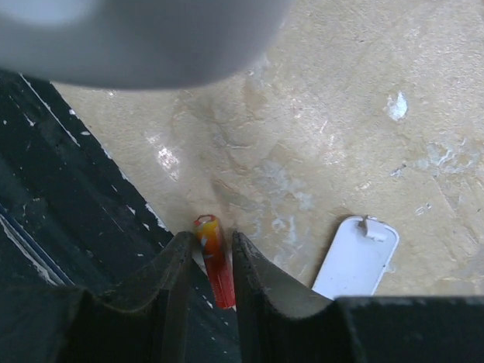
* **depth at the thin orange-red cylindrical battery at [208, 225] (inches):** 6
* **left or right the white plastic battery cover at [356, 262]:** right
